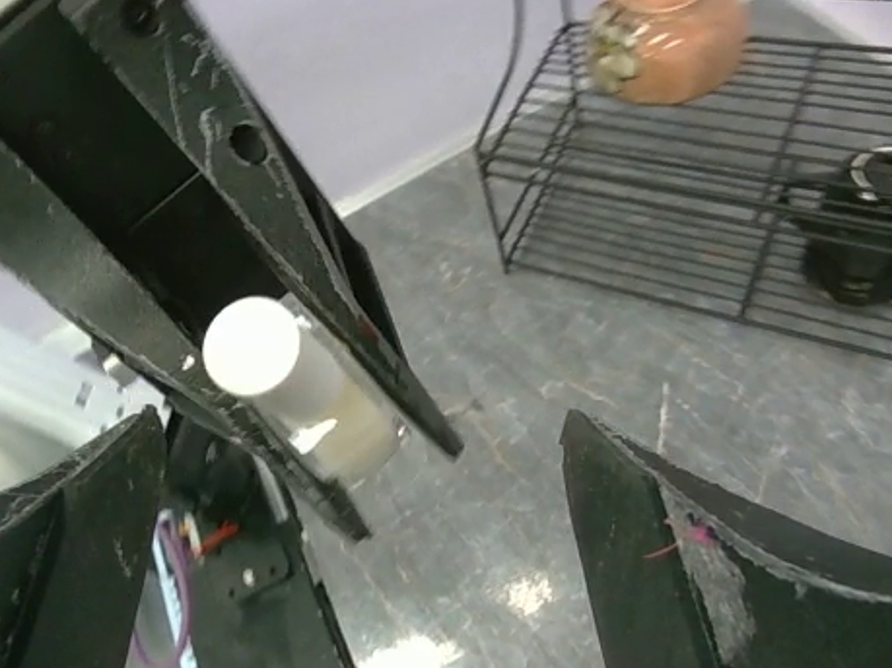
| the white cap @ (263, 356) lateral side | Left |
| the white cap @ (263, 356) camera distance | 13.8 cm |
